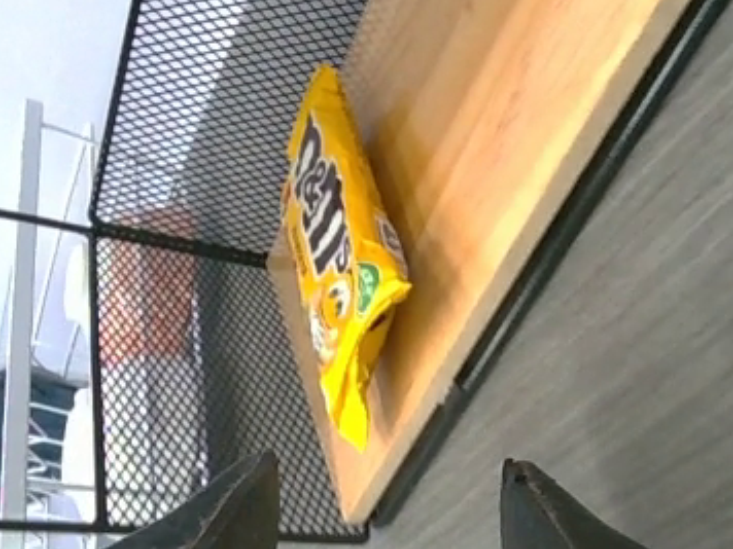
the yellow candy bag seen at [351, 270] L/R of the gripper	Left
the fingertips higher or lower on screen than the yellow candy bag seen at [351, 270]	Lower
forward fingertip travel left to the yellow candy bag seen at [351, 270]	4 inches
